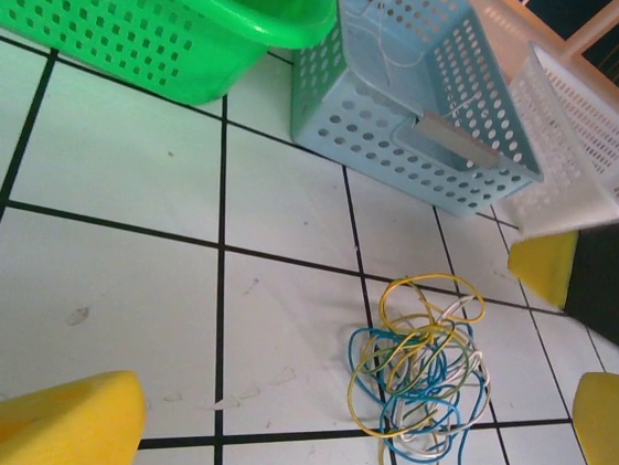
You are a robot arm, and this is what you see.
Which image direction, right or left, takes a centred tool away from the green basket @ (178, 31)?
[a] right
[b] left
[a]

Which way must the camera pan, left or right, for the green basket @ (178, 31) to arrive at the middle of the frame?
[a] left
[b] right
[a]

